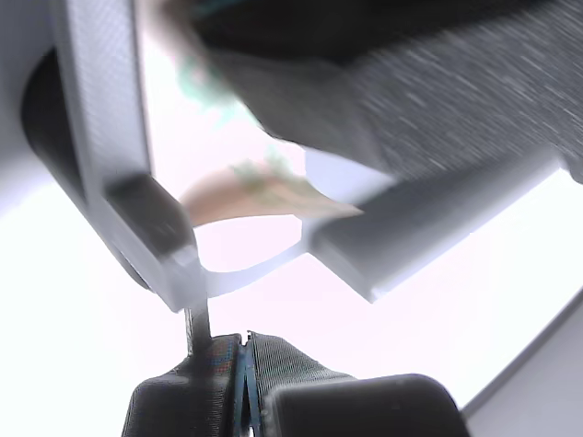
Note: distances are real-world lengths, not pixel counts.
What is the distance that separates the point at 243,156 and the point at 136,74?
1.21 inches

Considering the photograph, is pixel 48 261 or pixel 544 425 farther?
pixel 544 425

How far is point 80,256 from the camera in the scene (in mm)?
176

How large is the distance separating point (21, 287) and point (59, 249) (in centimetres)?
1.7

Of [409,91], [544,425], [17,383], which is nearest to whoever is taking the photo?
[409,91]

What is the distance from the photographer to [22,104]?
0.441 ft

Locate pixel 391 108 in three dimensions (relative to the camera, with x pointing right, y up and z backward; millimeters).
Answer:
(12, 13, -74)

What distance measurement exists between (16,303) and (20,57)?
7.8 centimetres

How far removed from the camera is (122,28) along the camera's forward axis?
0.270ft

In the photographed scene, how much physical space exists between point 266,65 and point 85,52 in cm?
2.7

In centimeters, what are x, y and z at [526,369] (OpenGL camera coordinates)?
(28.4, -18.2, -70.5)

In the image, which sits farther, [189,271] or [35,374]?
[35,374]

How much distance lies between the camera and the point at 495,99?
0.245 feet

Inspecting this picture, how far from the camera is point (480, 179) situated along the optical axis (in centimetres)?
15.8

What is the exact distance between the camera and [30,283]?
0.556 ft

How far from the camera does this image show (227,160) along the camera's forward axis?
0.112 metres

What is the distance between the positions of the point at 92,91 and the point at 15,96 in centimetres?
5.9

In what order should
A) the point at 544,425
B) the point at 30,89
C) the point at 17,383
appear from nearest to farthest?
the point at 30,89 → the point at 17,383 → the point at 544,425

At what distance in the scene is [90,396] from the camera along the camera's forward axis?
0.215 m

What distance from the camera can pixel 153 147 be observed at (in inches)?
3.91

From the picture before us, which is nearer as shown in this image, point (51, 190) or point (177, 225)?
point (177, 225)

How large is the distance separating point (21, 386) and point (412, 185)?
0.142 meters

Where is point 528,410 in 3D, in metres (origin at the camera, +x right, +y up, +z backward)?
(0.281, -0.228, -0.675)
